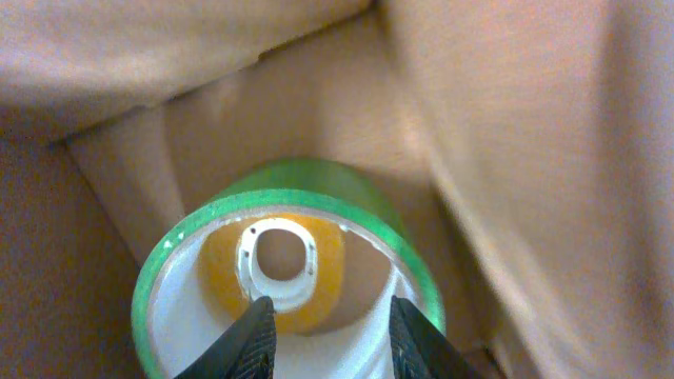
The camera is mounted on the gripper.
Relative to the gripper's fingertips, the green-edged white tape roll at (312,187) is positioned 0.6 centimetres left, 3.3 centimetres up and 1.3 centimetres forward.
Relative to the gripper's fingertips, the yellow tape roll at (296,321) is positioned 1.6 centimetres left, 4.0 centimetres down and 3.6 centimetres forward.
